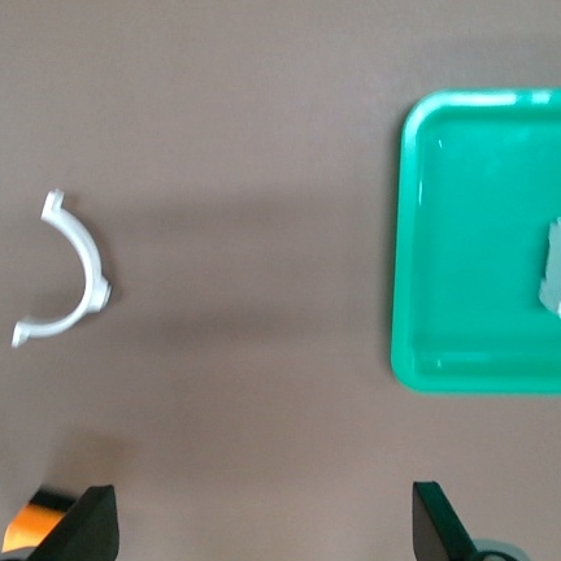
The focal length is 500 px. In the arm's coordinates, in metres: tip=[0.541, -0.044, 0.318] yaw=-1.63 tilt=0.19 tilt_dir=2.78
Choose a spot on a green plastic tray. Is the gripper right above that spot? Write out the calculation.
Green plastic tray: pixel (498, 164)
Going straight down, the gripper lands at: (301, 273)
Error right in the picture ≈ 0.171 m
Error up in the picture ≈ 0.096 m
Picture right, in the arm's axes = (cos(yaw), sin(yaw)) = (cos(-1.63), sin(-1.63)) = (-0.059, -0.998)
Picture up, in the arm's axes = (-sin(yaw), cos(yaw)) = (0.998, -0.059)
Move = error right × picture right + error up × picture up = 0.171 × (-0.059, -0.998) + 0.096 × (0.998, -0.059) = (0.086, -0.176) m
New position = tip + move = (0.541, -0.044) + (0.086, -0.176) = (0.627, -0.220) m
Distance to move = √(0.086² + (-0.176)²) = 0.196 m
Lined up (within 0.02 m)? 0.196 ≥ 0.02, so no
